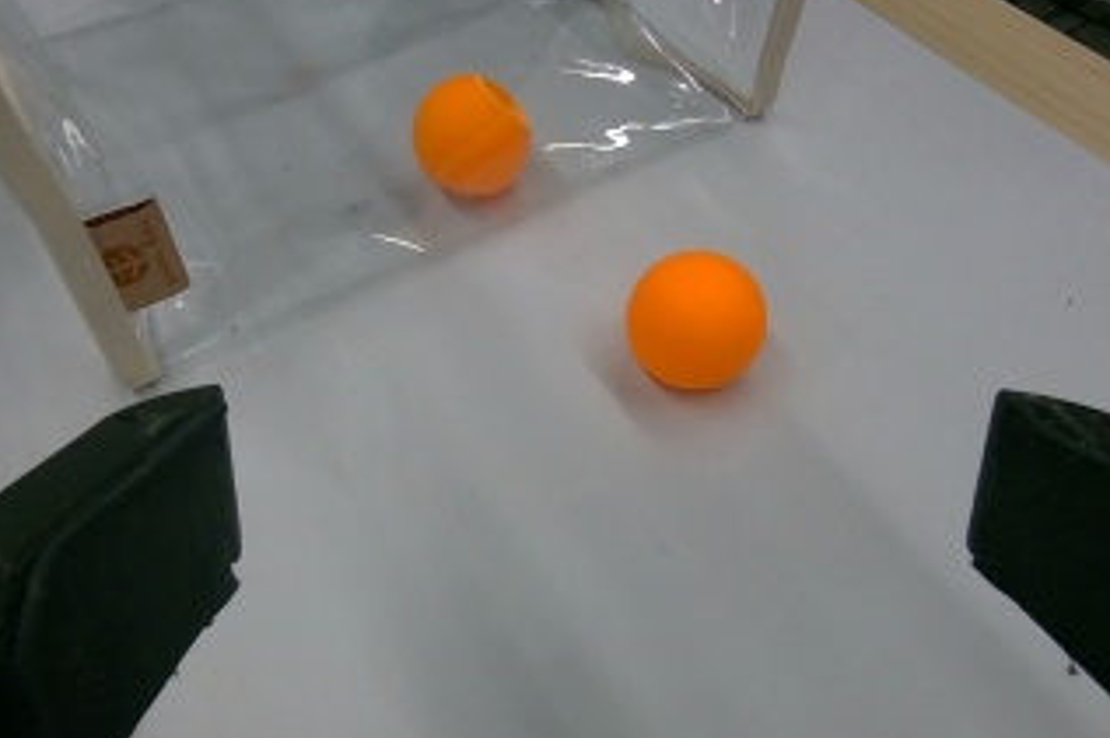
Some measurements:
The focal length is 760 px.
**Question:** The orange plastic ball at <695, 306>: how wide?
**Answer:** About 1.5 inches, judging by the image.

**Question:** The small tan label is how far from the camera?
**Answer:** Roughly 7.4 inches from the viewpoint.

